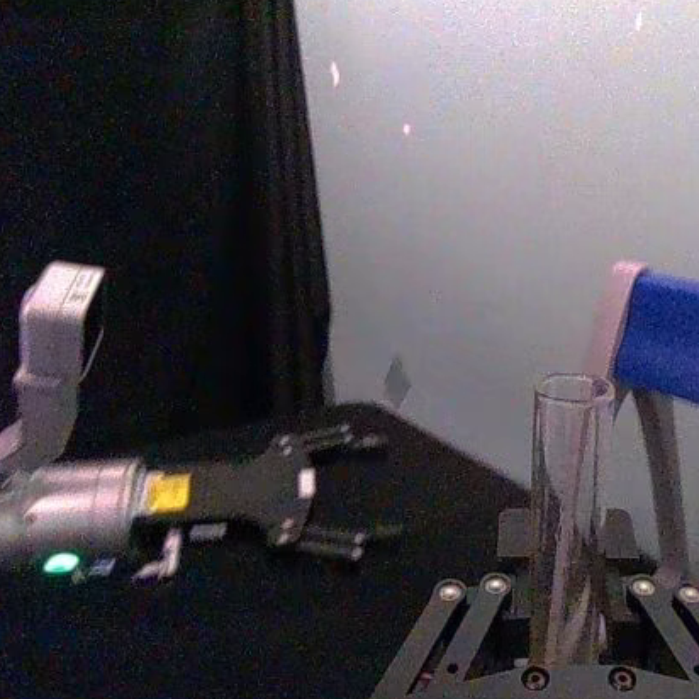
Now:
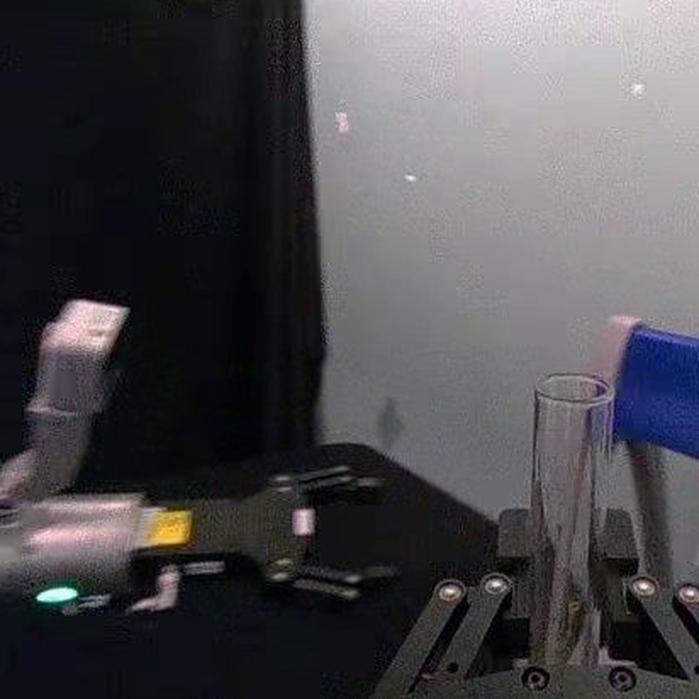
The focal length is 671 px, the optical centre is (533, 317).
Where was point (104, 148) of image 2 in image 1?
[91, 109]
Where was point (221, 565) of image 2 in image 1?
[224, 529]
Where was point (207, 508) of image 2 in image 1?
[208, 471]
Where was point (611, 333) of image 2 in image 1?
[616, 281]
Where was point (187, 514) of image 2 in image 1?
[186, 479]
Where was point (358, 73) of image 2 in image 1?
[348, 20]
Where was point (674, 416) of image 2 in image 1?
[682, 364]
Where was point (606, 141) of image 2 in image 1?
[606, 80]
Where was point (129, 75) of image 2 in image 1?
[111, 31]
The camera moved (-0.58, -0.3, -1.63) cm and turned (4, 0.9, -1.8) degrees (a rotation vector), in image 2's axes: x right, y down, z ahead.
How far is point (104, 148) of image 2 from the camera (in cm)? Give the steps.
In image 1: (91, 109)
Lens distortion: small
Corrected for the turn = (91, 109) rotated by (-4, -0.9, 1.8) degrees = (91, 144)
Shift in x = 91 - 104 = -13 px
Pixels from centre = 91 - 533 = -442 px
Depth = (focal length * move right - pixels from centre * move ahead) / shift = (671 * (-0.58) - (-442) * (-1.63)) / (-13) = (-389.18 - 720.46) / (-13) = -1109.64 / (-13) = 85.4 cm
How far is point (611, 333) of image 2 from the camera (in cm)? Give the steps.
In image 1: (616, 281)
Lens distortion: small
Corrected for the turn = (616, 281) rotated by (-4, -0.9, 1.8) degrees = (606, 330)
Shift in x = 606 - 611 = -5 px, too small to triangulate
Estimated depth ~ 44.3 cm
